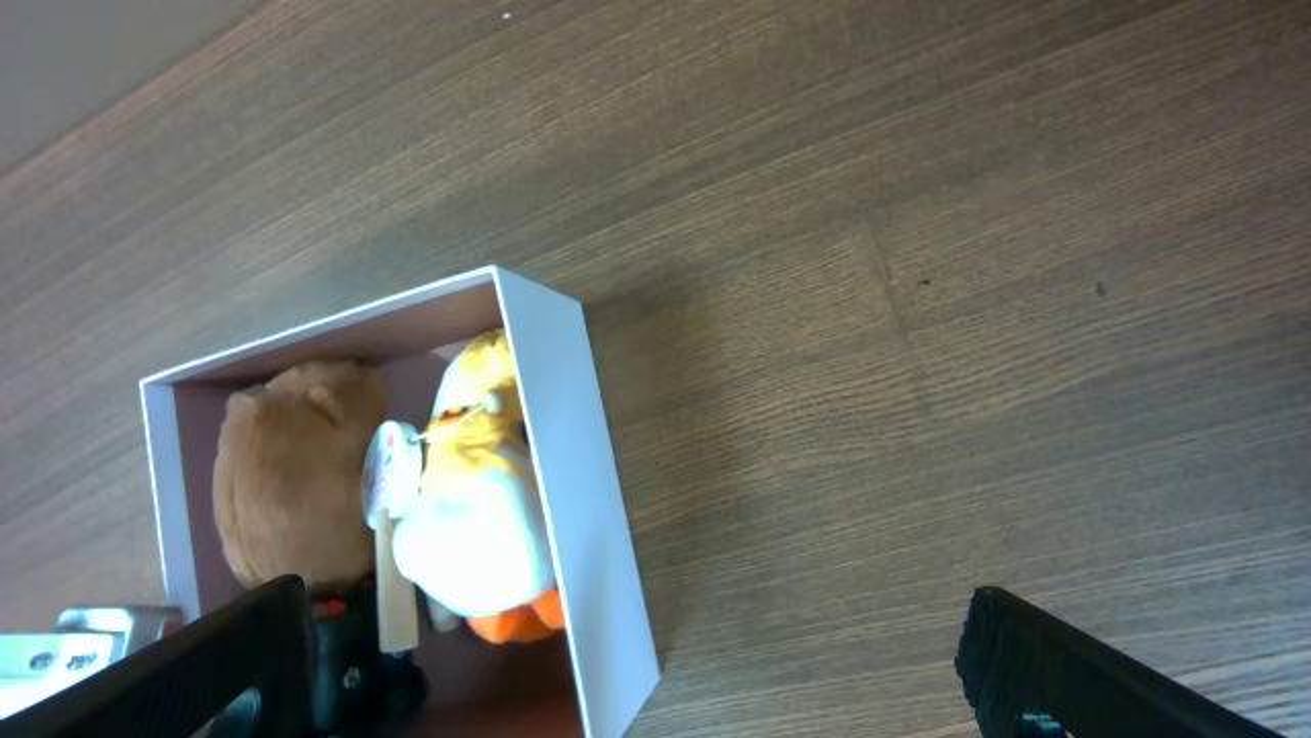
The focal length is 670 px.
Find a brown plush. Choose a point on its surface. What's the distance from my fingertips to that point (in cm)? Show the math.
Where the fingertips would meet: at (648, 610), depth ≈ 9.5 cm
Brown plush: at (302, 421), depth ≈ 29.7 cm
Ahead = object depth − fingertip depth = 29.7 − 9.5 = 20.2 cm
Right of the fingertips ≈ -15.6 cm
Down from the fingertips ≈ -1.0 cm
Straight-line distance = √(ahead² + right² + down²) = √(20.2² + (-15.6)² + (-1.0)²) = 25.5 cm
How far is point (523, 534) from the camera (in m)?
0.275
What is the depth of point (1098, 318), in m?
0.282
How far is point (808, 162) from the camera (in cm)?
32.0
